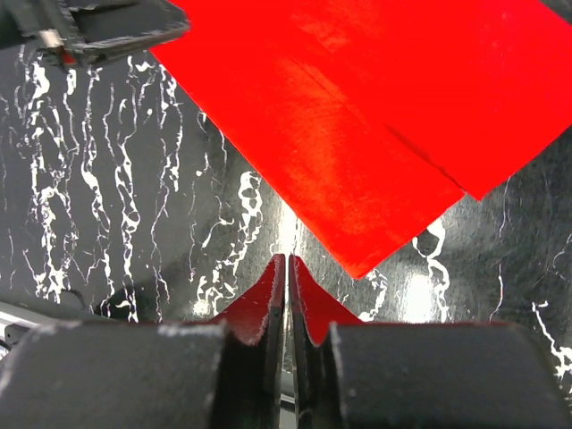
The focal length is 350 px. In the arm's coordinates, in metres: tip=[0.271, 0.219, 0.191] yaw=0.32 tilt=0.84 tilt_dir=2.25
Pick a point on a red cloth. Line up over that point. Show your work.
Red cloth: at (372, 109)
Spot straight below the gripper: (361, 222)
Offset right in the picture: about 0.009 m
Offset up in the picture: about 0.097 m
Picture right, in the arm's axes = (cos(yaw), sin(yaw)) = (cos(0.32), sin(0.32)) = (0.949, 0.315)
Picture up, in the arm's axes = (-sin(yaw), cos(yaw)) = (-0.315, 0.949)
Move = offset right * picture right + offset up * picture up = 0.009 * (0.949, 0.315) + 0.097 * (-0.315, 0.949) = (-0.022, 0.095) m
Target = tip + move = (0.271, 0.219) + (-0.022, 0.095) = (0.249, 0.314) m
Distance to move = sqrt((-0.022)^2 + 0.095^2) = 0.098 m
Lined up before moving (within 0.02 m)? 0.098 >= 0.02, so no
